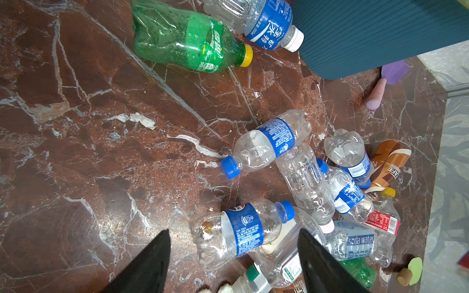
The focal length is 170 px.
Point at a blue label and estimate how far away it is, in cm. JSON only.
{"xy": [267, 33], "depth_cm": 24.3}
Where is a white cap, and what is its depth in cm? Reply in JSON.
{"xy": [295, 43], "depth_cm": 27.0}
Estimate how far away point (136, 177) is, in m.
0.22
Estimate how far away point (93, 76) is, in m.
0.20
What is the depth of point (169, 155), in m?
0.23
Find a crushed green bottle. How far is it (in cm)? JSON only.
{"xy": [179, 37], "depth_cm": 18.5}
